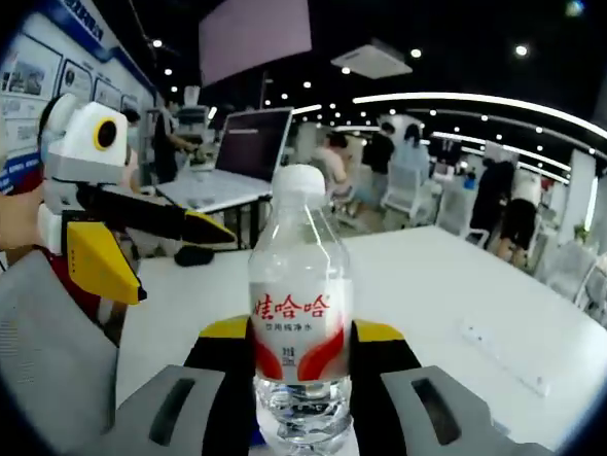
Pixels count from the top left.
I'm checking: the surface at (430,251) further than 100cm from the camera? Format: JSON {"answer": false}
